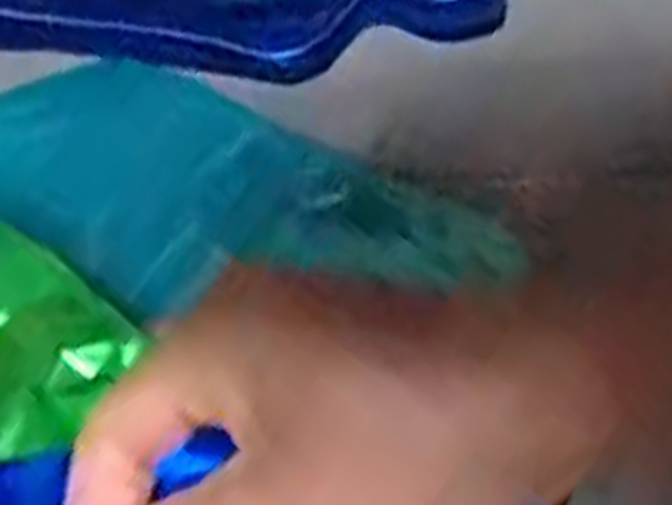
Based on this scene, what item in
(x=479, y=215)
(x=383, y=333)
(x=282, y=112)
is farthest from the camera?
(x=282, y=112)

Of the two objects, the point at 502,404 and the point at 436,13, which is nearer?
the point at 502,404

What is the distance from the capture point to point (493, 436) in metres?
0.29

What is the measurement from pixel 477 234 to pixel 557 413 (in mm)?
110

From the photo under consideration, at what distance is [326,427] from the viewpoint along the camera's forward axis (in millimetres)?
289

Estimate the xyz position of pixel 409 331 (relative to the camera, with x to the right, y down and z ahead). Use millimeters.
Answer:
(16, 17, 288)

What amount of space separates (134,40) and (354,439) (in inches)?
9.24

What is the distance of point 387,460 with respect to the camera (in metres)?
0.29

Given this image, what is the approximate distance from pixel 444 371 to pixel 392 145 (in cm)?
15.8

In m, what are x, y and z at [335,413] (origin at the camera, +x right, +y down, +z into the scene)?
(0.000, 0.034, 0.288)

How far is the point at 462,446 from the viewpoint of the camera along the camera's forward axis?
29.4 cm

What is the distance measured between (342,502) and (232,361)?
39 mm

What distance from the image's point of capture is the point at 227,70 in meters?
0.46

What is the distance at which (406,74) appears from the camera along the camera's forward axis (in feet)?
1.46

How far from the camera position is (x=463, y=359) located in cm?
28.7

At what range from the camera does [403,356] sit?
0.29m

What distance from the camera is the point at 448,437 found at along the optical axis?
11.53 inches

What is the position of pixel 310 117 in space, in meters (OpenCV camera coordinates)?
(-0.008, -0.045, 0.444)

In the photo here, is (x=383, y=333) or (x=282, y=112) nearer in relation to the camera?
(x=383, y=333)

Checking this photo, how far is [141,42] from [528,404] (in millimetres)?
244

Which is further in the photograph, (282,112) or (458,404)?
(282,112)

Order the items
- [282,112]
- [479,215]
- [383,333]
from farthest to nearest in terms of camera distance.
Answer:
[282,112] → [479,215] → [383,333]

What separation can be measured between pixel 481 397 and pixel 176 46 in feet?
0.76
